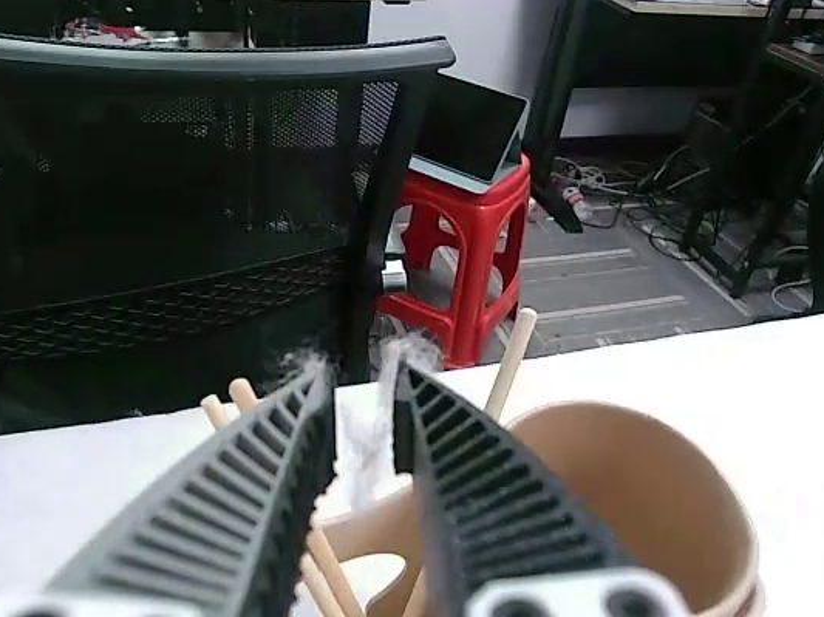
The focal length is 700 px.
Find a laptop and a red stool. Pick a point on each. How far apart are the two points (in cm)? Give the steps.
Laptop: at (473, 126), depth ≈ 140.0 cm
Red stool: at (463, 327), depth ≈ 153.9 cm
Offset in the image plane ≈ 41.9 cm
Depth offset = 153.9 - 140.0 = 13.9 cm
Total distance = √(offset in the image plane² + depth offset²) = √(41.9² + 13.9²) = 44.1 cm
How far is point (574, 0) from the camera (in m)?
2.063
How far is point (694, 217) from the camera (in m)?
2.114
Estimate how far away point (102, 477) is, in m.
0.403
